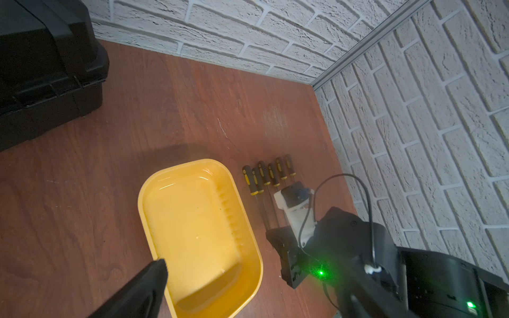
How much should the claw move across and up or down to aim at the large black toolbox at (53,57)? Measure in centimetres. Answer in a sentence. -> The sideways and vertical offset from the gripper's axis to the large black toolbox is 21.7 cm to the left and 9.7 cm up.
How far should I advance the hand so its fingertips are level with the large black toolbox? Measure in centimetres. Answer in a sentence. -> Only counting the approach direction, the large black toolbox is forward of the fingertip plane by 16.1 cm.
Is the yellow storage box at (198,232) on the left or right of the gripper as seen in the photo? Answer in a sentence. -> To line up with the yellow storage box, the gripper must shift left.
